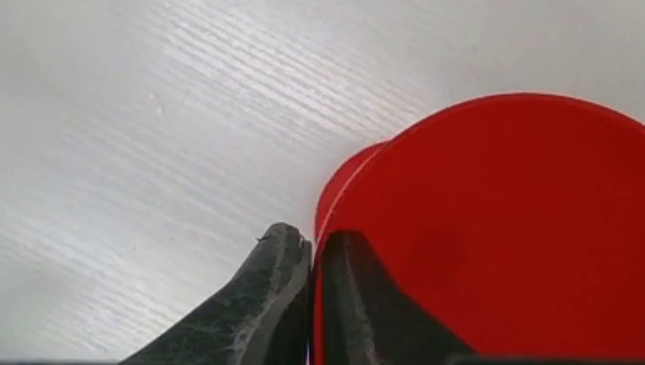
> Under 20 centimeters from the camera, the spot at [229, 362]?
yes
> Need to know the nearer one: the spot at [148, 138] or the spot at [375, 222]. Answer in a sentence.
The spot at [375, 222] is closer to the camera.
> Find the distance between the spot at [41, 95] and the camera. Use centimetres. Tell me briefly.
30.4 centimeters, roughly.
